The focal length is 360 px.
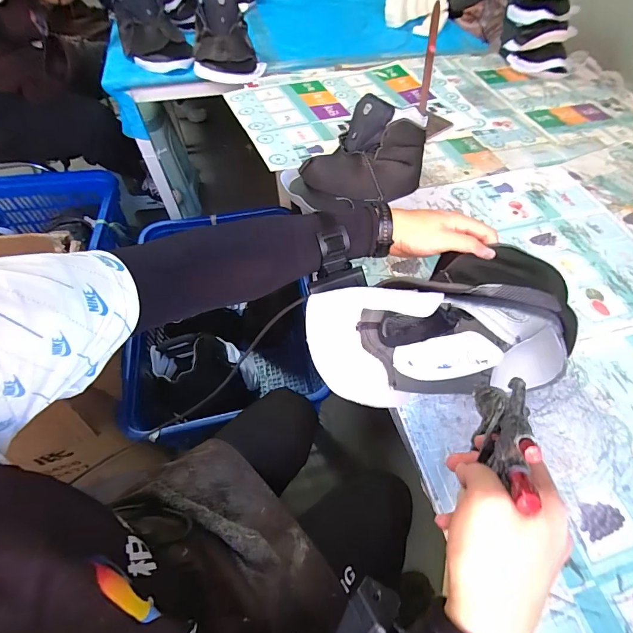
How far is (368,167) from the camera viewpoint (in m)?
0.640

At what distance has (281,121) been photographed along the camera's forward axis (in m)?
0.881

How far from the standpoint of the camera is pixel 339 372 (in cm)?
40.9

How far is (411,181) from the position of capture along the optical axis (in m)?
0.677

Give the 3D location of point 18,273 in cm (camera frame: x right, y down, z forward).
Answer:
(-21.6, -3.2, 28.0)

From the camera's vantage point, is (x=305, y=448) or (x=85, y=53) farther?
(x=85, y=53)

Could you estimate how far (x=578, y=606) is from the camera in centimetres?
32.9

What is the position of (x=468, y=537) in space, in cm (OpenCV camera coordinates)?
(9.5, 13.6, 22.1)

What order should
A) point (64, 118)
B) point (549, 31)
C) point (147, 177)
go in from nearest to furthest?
1. point (549, 31)
2. point (64, 118)
3. point (147, 177)

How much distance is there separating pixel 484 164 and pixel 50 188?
4.756 feet

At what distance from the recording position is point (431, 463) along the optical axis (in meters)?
0.404

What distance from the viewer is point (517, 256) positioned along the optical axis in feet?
1.330

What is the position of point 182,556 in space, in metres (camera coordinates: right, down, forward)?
(-0.155, 0.281, 0.444)

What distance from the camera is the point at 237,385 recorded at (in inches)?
44.60

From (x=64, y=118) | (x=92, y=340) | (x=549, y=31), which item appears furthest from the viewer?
(x=64, y=118)

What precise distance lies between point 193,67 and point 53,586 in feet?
3.831

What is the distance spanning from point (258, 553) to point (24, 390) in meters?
0.374

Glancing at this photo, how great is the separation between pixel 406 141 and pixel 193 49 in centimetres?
83.4

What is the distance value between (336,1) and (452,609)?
75.32 inches

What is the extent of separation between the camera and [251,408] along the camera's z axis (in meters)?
0.784

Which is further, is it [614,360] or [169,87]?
[169,87]

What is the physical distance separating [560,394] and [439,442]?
0.180 m

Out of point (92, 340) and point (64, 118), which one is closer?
point (92, 340)
